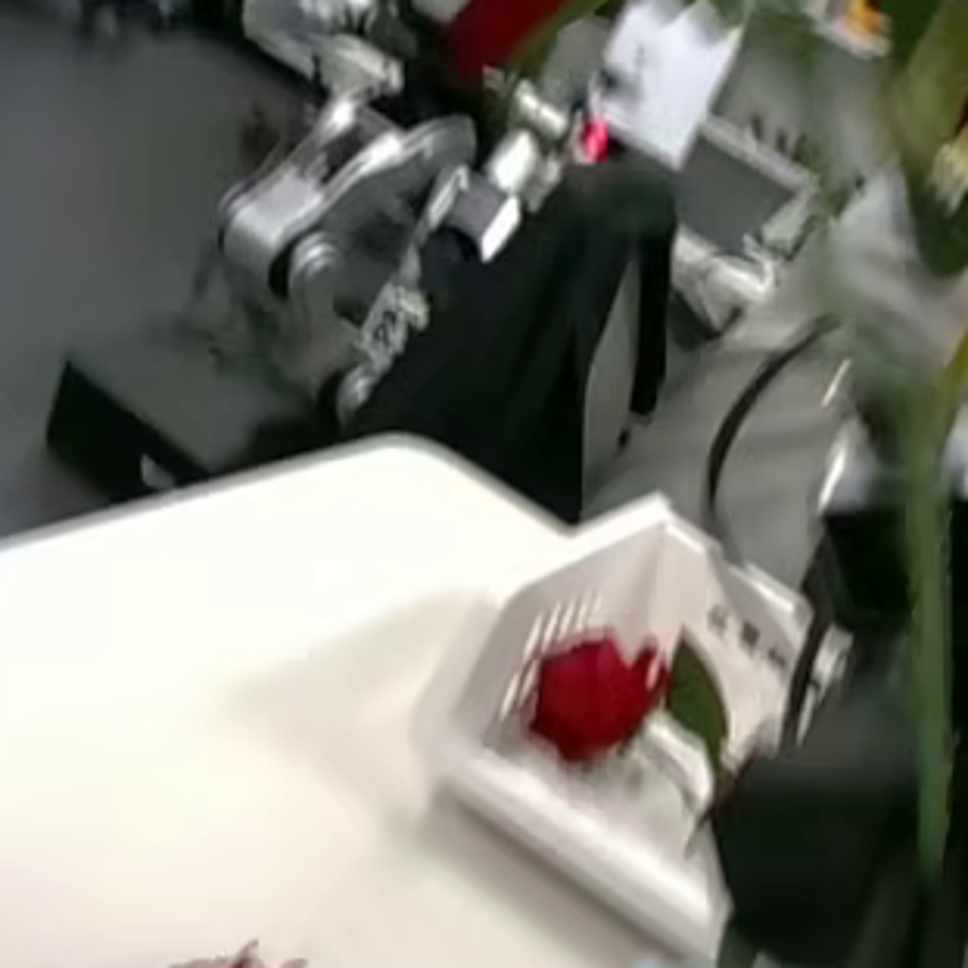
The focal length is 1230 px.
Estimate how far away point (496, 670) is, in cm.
65.3
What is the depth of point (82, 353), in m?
2.18
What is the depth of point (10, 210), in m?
3.10
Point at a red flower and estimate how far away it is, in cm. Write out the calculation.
Pixel: (592, 698)
Edge pixels: (589, 761), (608, 635)
Size in the image = sqrt((608 - 589)^2 + (761 - 635)^2) = 127 px
Actual size: about 7.4 cm
Distance = focal length * actual size / size in the image = 1230 * 7.4 / 127 = 71.7 cm
